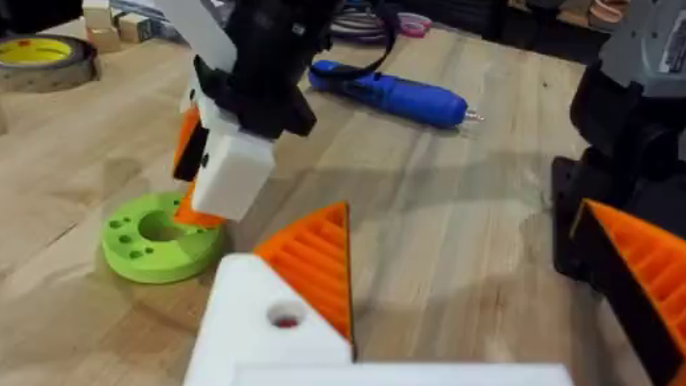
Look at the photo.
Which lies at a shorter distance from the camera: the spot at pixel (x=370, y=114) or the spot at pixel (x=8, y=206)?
The spot at pixel (x=8, y=206)
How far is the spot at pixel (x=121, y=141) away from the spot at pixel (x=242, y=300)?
About 41.5 cm
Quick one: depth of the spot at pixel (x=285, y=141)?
About 52.8 cm
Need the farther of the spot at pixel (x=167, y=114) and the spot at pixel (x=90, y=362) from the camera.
The spot at pixel (x=167, y=114)
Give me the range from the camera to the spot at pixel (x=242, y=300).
About 13.1 cm
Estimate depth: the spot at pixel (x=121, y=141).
About 48.9 cm
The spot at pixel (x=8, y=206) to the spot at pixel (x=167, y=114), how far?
About 19.0 cm
